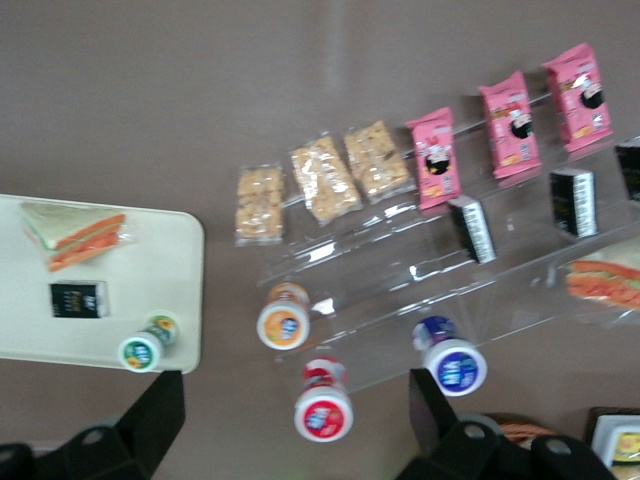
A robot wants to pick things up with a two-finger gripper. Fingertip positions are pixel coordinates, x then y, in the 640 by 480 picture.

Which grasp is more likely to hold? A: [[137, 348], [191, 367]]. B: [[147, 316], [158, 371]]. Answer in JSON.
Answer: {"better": "B", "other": "finger_hits_object"}

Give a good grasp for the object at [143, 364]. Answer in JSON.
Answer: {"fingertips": [[128, 327], [168, 361]]}

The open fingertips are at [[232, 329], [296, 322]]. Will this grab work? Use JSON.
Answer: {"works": false, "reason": "finger_hits_object"}

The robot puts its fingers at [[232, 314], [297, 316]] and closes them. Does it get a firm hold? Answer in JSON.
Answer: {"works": false, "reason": "finger_hits_object"}

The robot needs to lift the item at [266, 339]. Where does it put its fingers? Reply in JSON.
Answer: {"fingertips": [[253, 309], [317, 325]]}

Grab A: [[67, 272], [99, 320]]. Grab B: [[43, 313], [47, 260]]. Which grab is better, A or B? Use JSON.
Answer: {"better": "A", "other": "misses"}

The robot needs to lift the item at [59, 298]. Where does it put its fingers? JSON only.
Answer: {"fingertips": [[81, 322], [87, 269]]}

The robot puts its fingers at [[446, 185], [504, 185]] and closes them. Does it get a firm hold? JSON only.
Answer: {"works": false, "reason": "slips"}

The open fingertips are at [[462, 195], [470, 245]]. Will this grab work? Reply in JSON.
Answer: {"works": false, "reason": "finger_hits_object"}

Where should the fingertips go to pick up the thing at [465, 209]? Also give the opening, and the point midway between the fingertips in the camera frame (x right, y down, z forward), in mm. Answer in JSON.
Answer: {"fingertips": [[438, 231], [497, 216]], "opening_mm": 73, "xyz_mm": [174, -20, 468]}

